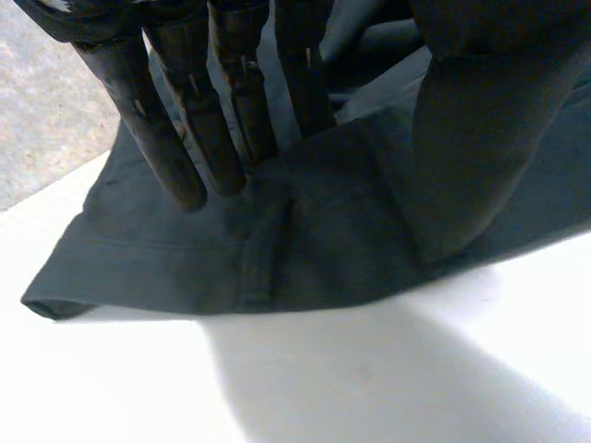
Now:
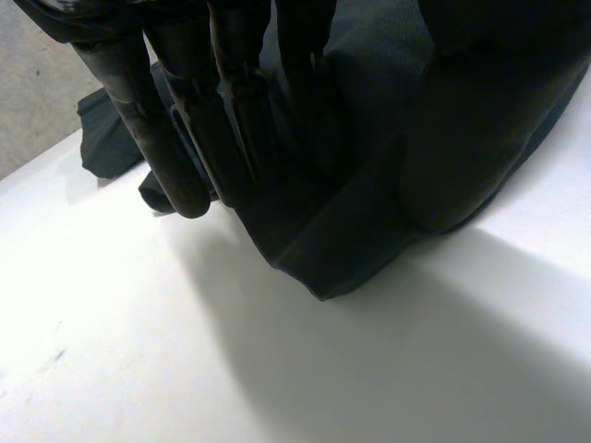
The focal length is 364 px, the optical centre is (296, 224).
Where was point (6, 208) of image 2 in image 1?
out of view
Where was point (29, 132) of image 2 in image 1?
out of view
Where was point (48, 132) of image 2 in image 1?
out of view
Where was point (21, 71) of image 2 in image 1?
out of view
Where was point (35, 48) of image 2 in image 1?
out of view
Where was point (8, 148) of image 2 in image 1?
out of view
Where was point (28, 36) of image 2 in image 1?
out of view
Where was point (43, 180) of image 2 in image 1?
out of view
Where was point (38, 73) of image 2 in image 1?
out of view
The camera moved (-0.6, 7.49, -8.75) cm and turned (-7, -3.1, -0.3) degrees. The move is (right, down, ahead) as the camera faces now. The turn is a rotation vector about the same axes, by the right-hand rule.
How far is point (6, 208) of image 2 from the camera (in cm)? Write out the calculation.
In image 1: out of view, so can't triangulate
Depth ~ 52.0 cm
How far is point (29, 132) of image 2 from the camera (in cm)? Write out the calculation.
In image 1: out of view, so can't triangulate
Depth ~ 59.9 cm
